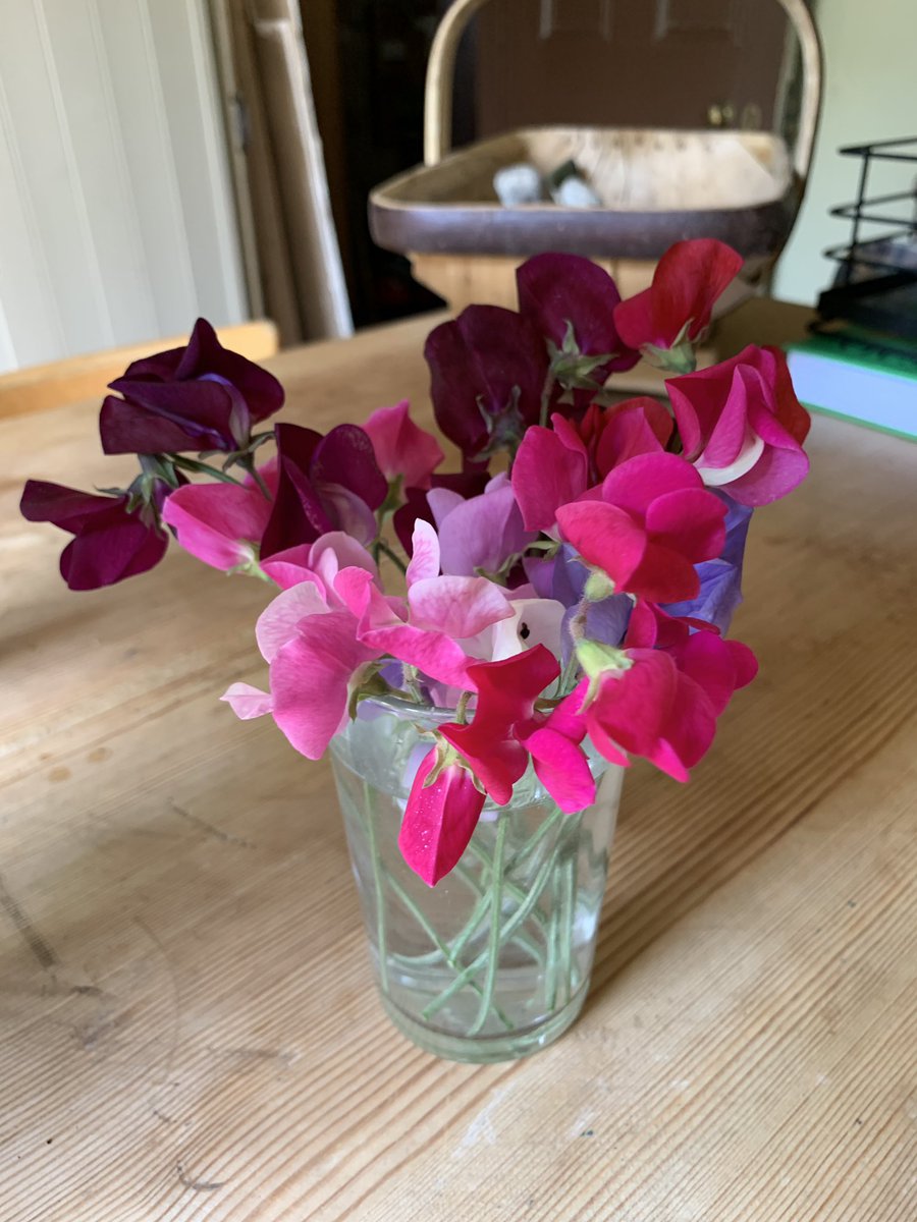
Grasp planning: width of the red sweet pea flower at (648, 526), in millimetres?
32 mm

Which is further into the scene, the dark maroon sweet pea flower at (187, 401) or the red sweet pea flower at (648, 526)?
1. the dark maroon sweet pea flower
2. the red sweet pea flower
1. the dark maroon sweet pea flower

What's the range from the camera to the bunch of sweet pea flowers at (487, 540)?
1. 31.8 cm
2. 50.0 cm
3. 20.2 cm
1. 31.8 cm

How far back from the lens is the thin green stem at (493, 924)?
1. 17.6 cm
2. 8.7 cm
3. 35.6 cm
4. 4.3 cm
3. 35.6 cm

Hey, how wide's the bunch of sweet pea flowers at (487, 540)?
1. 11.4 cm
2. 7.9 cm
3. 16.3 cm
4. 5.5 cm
3. 16.3 cm

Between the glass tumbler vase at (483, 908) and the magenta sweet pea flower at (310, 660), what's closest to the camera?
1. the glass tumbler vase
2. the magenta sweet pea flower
2. the magenta sweet pea flower

